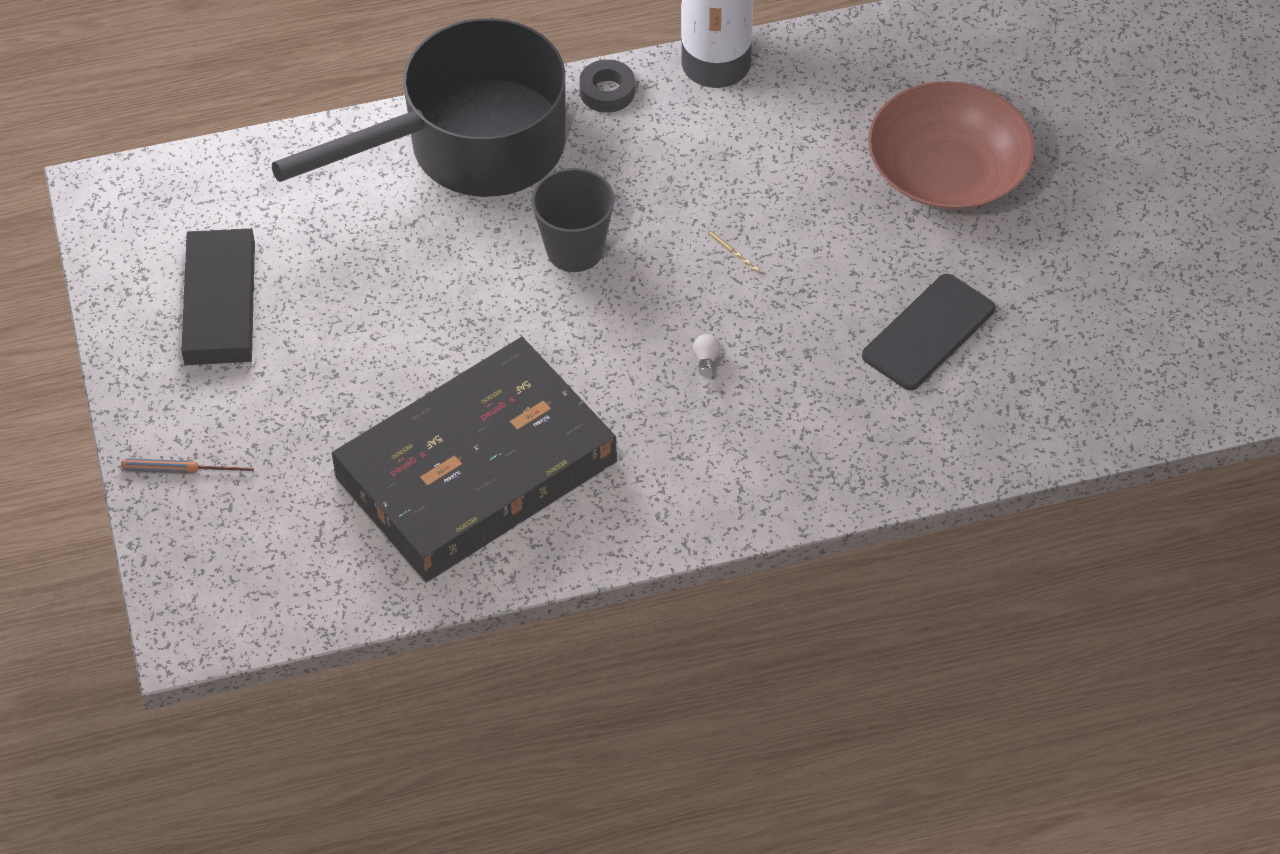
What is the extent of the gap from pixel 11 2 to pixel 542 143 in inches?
52.91

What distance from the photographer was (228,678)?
2.668 meters

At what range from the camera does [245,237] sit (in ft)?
9.640

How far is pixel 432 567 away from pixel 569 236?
15.26 inches

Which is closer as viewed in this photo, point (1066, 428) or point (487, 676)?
point (1066, 428)

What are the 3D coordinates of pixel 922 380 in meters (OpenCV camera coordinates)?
(0.283, -0.047, 2.849)

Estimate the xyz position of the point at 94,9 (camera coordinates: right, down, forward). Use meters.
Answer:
(-0.768, -0.588, 4.005)

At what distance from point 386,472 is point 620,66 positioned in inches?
23.38

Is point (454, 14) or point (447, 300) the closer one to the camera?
point (447, 300)

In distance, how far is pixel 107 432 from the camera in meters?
2.827

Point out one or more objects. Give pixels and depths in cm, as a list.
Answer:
- box (218, 297): 289.3 cm
- screwdriver (171, 466): 279.0 cm

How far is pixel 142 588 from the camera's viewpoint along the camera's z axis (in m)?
2.721

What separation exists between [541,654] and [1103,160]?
0.903 m

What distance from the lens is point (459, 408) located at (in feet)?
9.137

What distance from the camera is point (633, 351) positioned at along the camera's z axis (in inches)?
113.41

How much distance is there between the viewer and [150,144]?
12.660 feet

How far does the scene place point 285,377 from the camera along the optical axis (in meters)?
2.865
